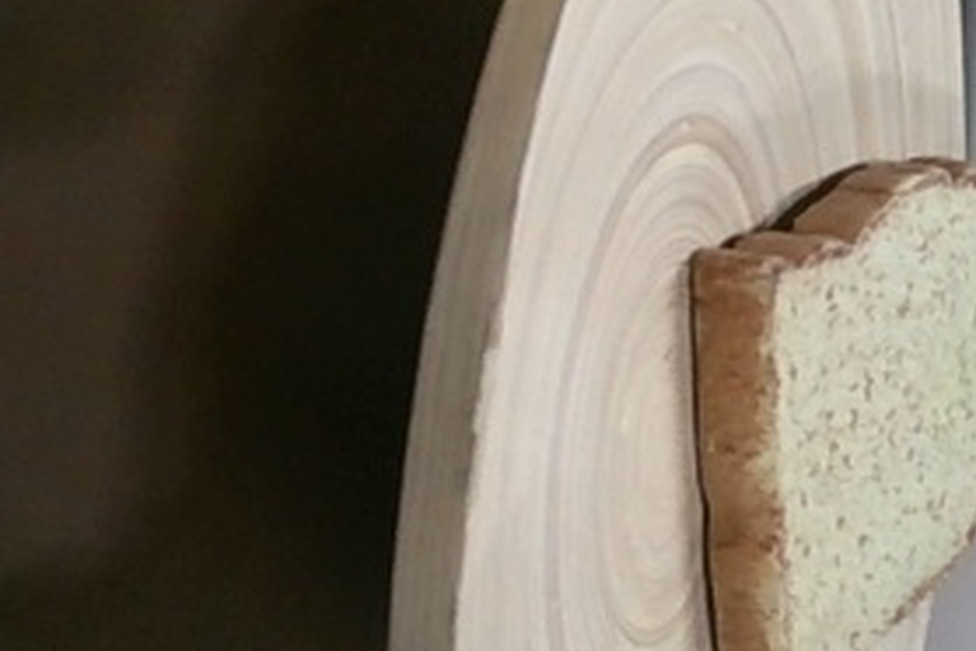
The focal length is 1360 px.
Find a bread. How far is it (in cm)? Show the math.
Position in the image: (858, 334)
Edges: (854, 172), (873, 644)
Size in pixels = sqrt((873 - 854)^2 + (644 - 172)^2) = 472 px
True size: about 10.6 cm
Depth = focal length * true size / size in pixels = 1360 * 10.6 / 472 = 30.5 cm
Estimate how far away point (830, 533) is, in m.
0.28
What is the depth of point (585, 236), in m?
0.22
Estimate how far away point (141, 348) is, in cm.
17.9
